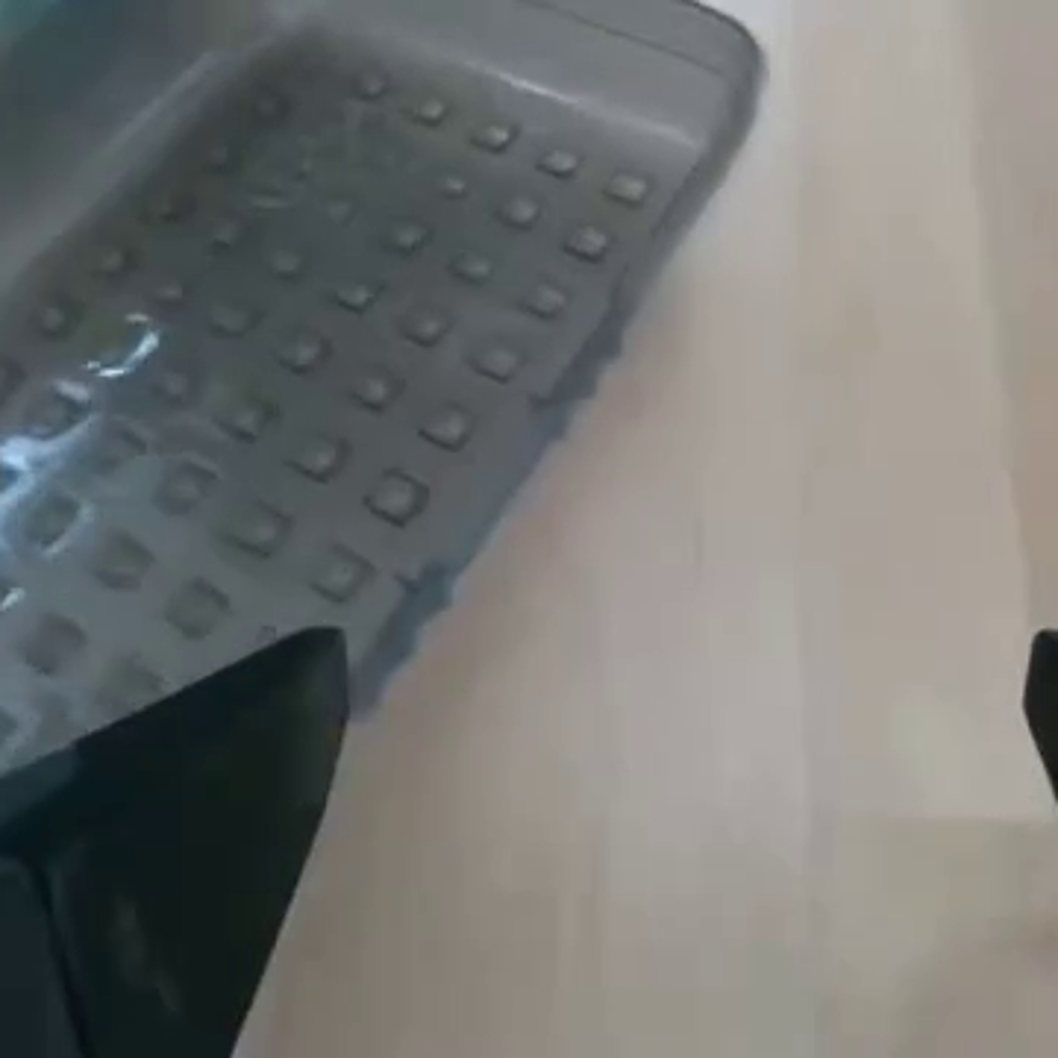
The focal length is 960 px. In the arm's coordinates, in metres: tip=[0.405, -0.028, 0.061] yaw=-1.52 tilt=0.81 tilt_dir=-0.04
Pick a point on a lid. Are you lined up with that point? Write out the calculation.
Lid: pixel (198, 386)
Going straight down, the gripper lands at: (623, 799)
Error right in the image ≈ -0.085 m
Error up in the image ≈ 0.075 m
Image right, in the arm's axes = (cos(yaw), sin(yaw)) = (cos(-1.52), sin(-1.52)) = (0.051, -0.999)
Image up, in the arm's axes = (-sin(yaw), cos(yaw)) = (0.999, 0.051)
Move = error right × image right + error up × image up = -0.085 × (0.051, -0.999) + 0.075 × (0.999, 0.051) = (0.071, 0.089) m
New position = tip + move = (0.405, -0.028) + (0.071, 0.089) = (0.476, 0.061) m
Length of the move = √(0.071² + 0.089²) = 0.114 m
Lined up (within 0.02 m)? 0.114 ≥ 0.02, so no
